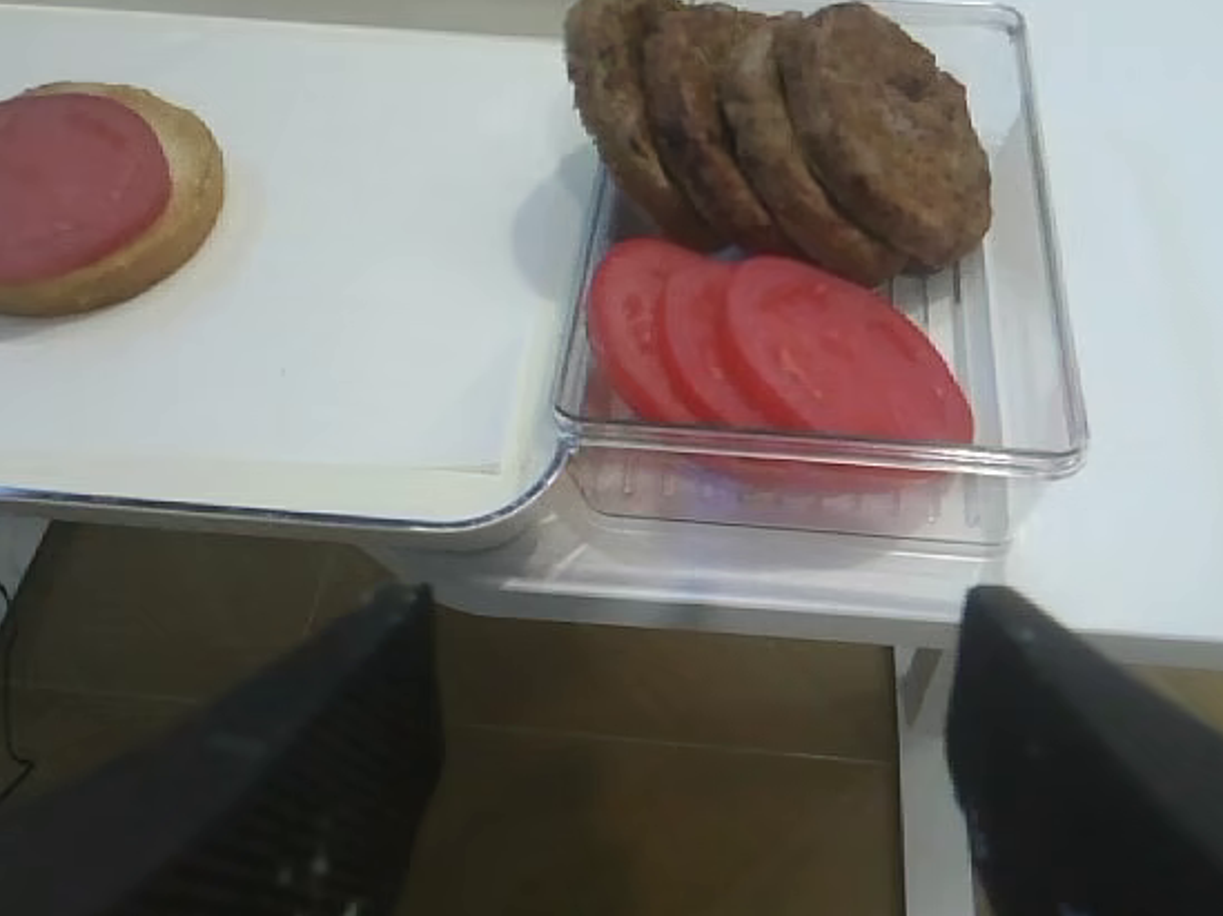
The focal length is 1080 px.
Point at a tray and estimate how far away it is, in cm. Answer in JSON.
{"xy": [994, 313], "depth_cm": 35.7}
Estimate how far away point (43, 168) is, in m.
0.349
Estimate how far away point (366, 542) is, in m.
0.286
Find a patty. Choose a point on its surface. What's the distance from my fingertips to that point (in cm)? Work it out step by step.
Where the fingertips would meet: at (697, 664), depth: about 12.2 cm
Patty: at (885, 130), depth: about 33.8 cm
Forward = object depth - fingertip depth = 33.8 - 12.2 = 21.6 cm
Right of the fingertips: about 5.8 cm
Down from the fingertips: about -12.2 cm
Distance = sqrt(forward^2 + right^2 + down^2) = sqrt(21.6^2 + 5.8^2 + (-12.2)^2) = 25.5 cm
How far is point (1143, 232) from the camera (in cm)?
38.4
